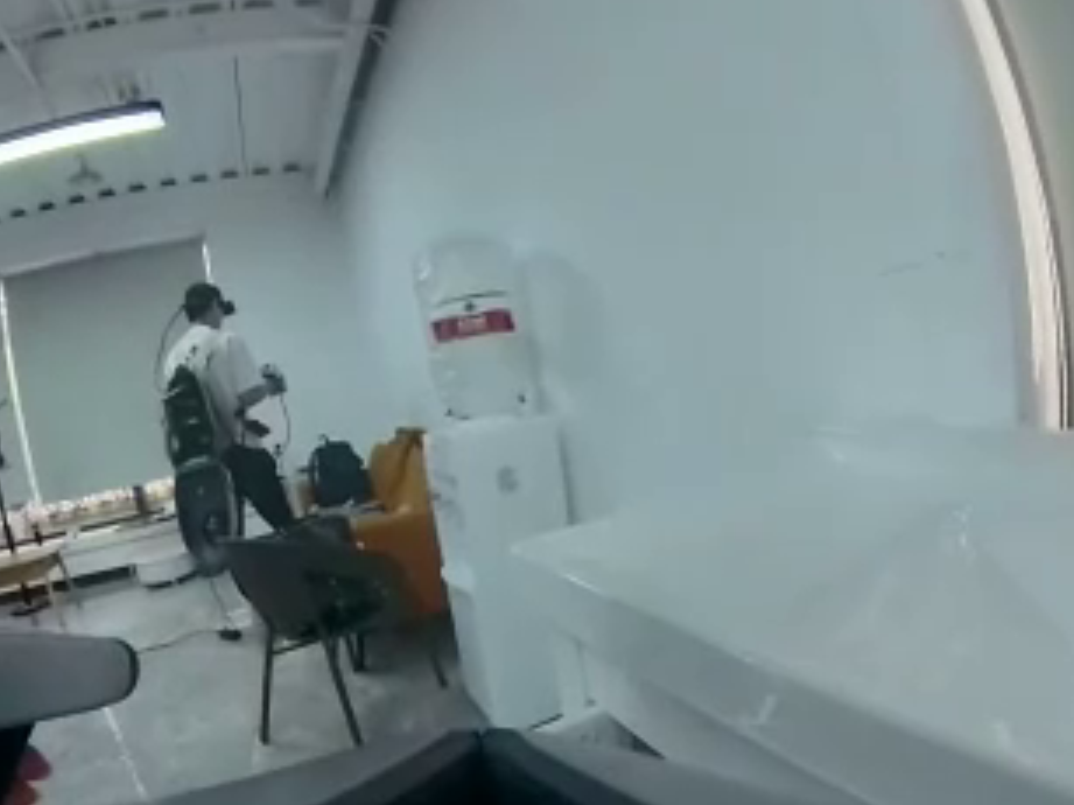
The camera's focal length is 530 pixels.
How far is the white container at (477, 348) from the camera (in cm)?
134.0
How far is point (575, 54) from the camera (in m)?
1.001
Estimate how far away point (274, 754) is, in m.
1.376
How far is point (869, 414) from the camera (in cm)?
62.5
